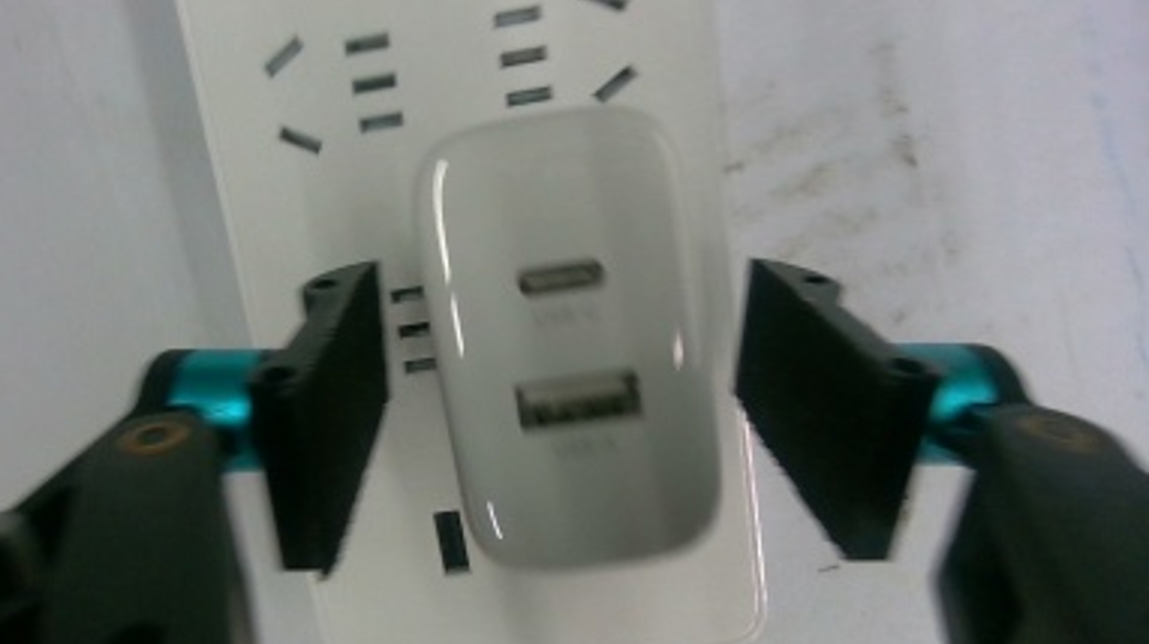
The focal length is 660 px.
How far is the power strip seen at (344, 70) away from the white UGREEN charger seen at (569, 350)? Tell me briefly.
Approximately 6.0 centimeters.
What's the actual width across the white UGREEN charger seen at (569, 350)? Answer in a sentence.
My estimate is 4.1 centimeters.
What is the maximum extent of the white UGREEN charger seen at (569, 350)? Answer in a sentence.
It measures roughly 7.5 centimeters.
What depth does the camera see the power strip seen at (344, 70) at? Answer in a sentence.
Its depth is about 10.9 centimeters.
